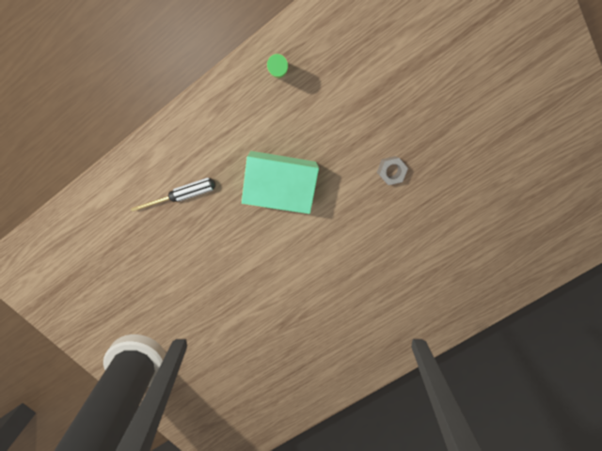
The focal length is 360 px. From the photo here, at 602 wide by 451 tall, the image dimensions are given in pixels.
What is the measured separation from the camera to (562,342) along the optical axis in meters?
0.615

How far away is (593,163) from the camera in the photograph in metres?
0.496

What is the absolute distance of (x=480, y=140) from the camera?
1.572 ft

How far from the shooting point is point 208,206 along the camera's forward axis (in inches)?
19.48

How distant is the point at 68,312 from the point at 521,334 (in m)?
0.768

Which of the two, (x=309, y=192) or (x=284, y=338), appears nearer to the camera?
(x=309, y=192)

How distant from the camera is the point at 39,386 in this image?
1.368m

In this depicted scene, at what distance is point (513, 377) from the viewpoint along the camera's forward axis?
620 mm

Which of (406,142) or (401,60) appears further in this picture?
(406,142)

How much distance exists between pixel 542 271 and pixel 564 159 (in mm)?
169

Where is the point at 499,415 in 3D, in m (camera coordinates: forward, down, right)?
(0.584, 0.305, 0.319)

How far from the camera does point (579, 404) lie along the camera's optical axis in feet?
1.737

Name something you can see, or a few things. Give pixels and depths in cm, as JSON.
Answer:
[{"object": "screwdriver", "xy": [183, 193], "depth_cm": 47.0}, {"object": "nut", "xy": [399, 173], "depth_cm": 47.9}, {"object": "cylinder", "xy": [277, 66], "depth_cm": 38.7}, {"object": "box", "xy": [279, 182], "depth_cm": 44.0}]

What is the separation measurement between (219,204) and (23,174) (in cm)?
95.3

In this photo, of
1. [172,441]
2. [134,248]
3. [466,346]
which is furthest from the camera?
[466,346]

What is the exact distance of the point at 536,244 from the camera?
53.5 cm

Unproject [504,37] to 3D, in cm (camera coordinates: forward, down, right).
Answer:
(43.8, -22.7, 24.5)

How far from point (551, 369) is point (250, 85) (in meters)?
0.637
